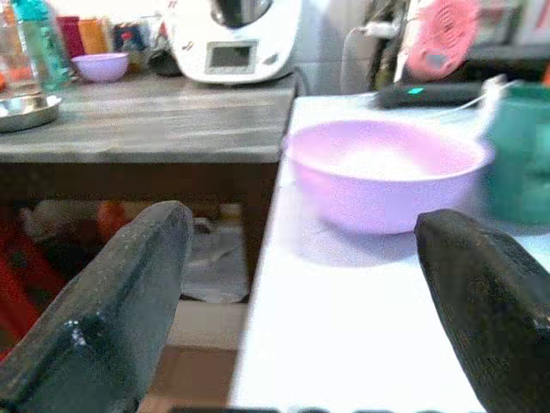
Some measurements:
How far does the spot at pixel (502, 354) sit from the spot at pixel (130, 250)?
A: 0.050 m B: 0.110 m C: 0.074 m
C
What distance is the spot at pixel (250, 148) from the camera at?
A: 1.496 m B: 0.666 m C: 0.998 m D: 0.444 m
D
Depth ordering question: the spot at pixel (443, 46) in front of the spot at pixel (502, 354) relative to the camera?
A: Yes B: No
B
Not the pixel distance, the real one: how far is the spot at pixel (134, 332) from the spot at pixel (250, 148)?
A: 0.656 m B: 0.390 m
B
Judging by depth only, is the spot at pixel (265, 30) nearer to the viewer than the spot at pixel (136, 317)?
A: No B: Yes
A
